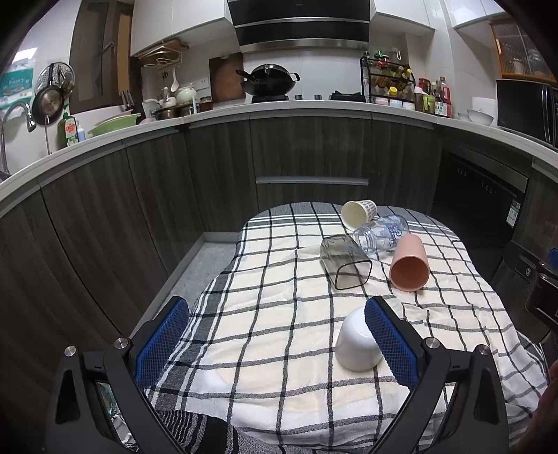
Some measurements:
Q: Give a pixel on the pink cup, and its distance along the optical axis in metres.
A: (410,266), 0.347 meters
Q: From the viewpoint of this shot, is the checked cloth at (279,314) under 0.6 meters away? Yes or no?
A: yes
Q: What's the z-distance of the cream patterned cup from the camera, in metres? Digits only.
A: 0.483
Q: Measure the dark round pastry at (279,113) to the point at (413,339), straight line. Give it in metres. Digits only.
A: not in frame
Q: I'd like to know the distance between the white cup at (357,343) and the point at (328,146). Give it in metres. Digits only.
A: 0.960
